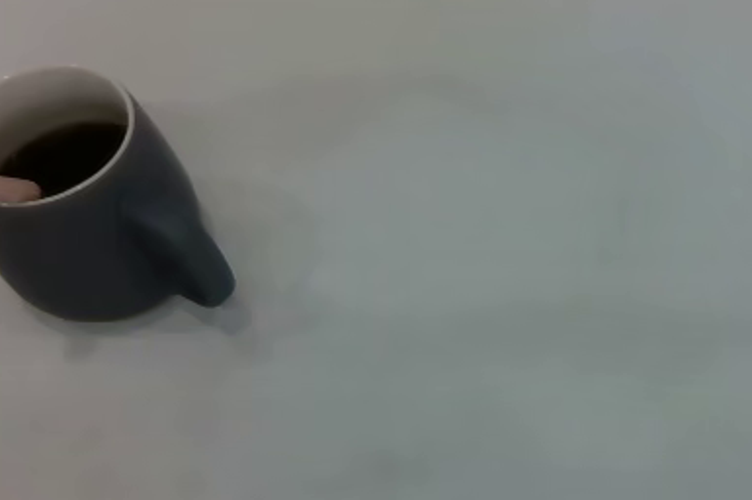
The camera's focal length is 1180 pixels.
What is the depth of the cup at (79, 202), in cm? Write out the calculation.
True span ≈ 11.4 cm
Edges: (16, 76), (135, 313)
Span in the image = √((135 - 16)² + (313 - 76)²) = 265 px
Distance from the camera = focal length · true span / span in the image = 1180 · 11.4 / 265 = 50.8 cm
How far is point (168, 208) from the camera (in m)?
0.52
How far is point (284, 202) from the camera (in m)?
0.60
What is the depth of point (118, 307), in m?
0.56
